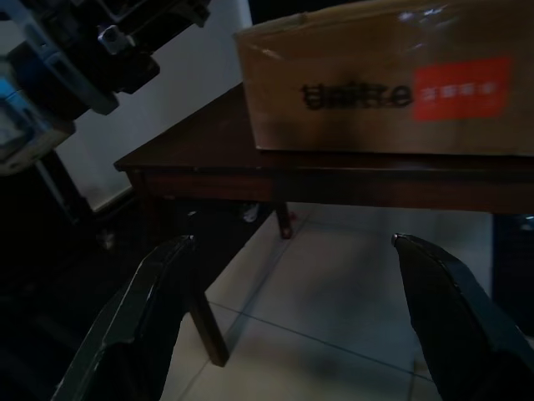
gripper opening for the red tag - 2.3 inches
the wooden table leg at x=282, y=213 → the red tag at x=453, y=91 length - 33.9 inches
depth to the wooden table leg at x=282, y=213 - 46.8 inches
the red tag distance from viewpoint - 14.0 inches
